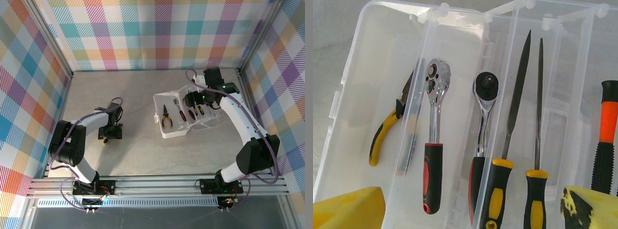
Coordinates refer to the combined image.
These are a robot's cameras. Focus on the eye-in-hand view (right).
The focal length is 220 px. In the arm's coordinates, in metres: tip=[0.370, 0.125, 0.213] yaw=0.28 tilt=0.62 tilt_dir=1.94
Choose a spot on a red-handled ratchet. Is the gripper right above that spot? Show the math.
Red-handled ratchet: pixel (434, 148)
Where the gripper would land: (478, 176)
Gap right in the image ≈ -0.042 m
Gap up in the image ≈ 0.023 m
Image right, in the arm's axes = (cos(yaw), sin(yaw)) = (cos(0.28), sin(0.28)) = (0.961, 0.276)
Image up, in the arm's axes = (-sin(yaw), cos(yaw)) = (-0.276, 0.961)
Move = gap right × image right + gap up × image up = -0.042 × (0.961, 0.276) + 0.023 × (-0.276, 0.961) = (-0.047, 0.011) m
Goal = tip + move = (0.370, 0.125) + (-0.047, 0.011) = (0.323, 0.136) m
Length of the move = √((-0.047)² + 0.011²) = 0.048 m
Lined up (within 0.02 m)? 0.048 ≥ 0.02, so no
